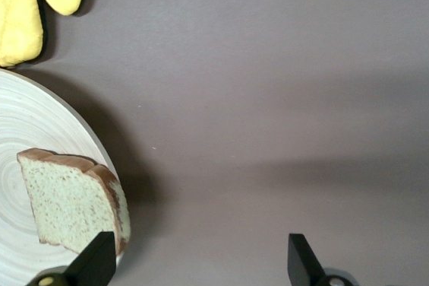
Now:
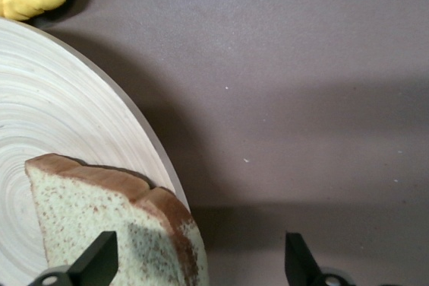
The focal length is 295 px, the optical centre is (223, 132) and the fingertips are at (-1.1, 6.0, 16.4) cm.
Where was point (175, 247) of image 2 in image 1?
[106, 193]
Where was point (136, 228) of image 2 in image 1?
[86, 186]
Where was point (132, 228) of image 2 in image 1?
[84, 187]
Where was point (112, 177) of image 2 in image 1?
[73, 160]
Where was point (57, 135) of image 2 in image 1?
[37, 136]
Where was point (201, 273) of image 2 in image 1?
[122, 208]
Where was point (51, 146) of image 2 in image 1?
[33, 143]
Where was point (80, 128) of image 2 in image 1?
[51, 132]
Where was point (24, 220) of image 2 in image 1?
[15, 193]
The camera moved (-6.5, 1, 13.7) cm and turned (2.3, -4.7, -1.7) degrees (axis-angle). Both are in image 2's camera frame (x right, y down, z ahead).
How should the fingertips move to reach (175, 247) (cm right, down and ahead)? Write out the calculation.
Same point in image 1: (106, 193)
Lens distortion: small
Corrected for the turn = (106, 193) rotated by (-2.3, 4.7, 1.7) degrees = (130, 200)
Disparity in y = 200 − 247 = -47 px
Pixels from centre = 200 − 132 = 68 px
Depth = (focal length × move down − pixels from centre × move ahead) ÷ disparity = (295 × 1 − 68 × 13.7) ÷ (-47) = (295 − 931.6) ÷ (-47) = -636.6 ÷ (-47) = 13.5 cm
Right of the camera = (x − centre x) × depth ÷ focal length = (175 − 223) × 13.5 ÷ 295 = -2.2 cm
Down from the camera = (y − centre y) × depth ÷ focal length = (247 − 132) × 13.5 ÷ 295 = 5.3 cm
Offset = (right, down, depth) − fingertips = (-2.2, 5.3, 13.5) − (-1.1, 6.0, 16.4) = (-1.1, -0.7, -2.9) cm
Would closing now pinch that exact spot? maybe
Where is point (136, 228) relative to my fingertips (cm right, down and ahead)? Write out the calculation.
Same point in image 1: (86, 186)
Lens distortion: small
Corrected for the turn = (86, 186) rotated by (-2.3, 4.7, 1.7) degrees = (112, 193)
Disparity in y = 193 − 228 = -35 px
Pixels from centre = 193 − 132 = 61 px
Depth = (focal length × move down − pixels from centre × move ahead) ÷ disparity = (295 × 1 − 61 × 13.7) ÷ (-35) = (295 − 835.7) ÷ (-35) = -540.7 ÷ (-35) = 15.4 cm
Right of the camera = (x − centre x) × depth ÷ focal length = (136 − 223) × 15.4 ÷ 295 = -4.5 cm
Down from the camera = (y − centre y) × depth ÷ focal length = (228 − 132) × 15.4 ÷ 295 = 5.0 cm
Offset = (right, down, depth) − fingertips = (-4.5, 5.0, 15.4) − (-1.1, 6.0, 16.4) = (-3.4, -1.0, -1.0) cm
Would closing now pinch that exact spot? maybe
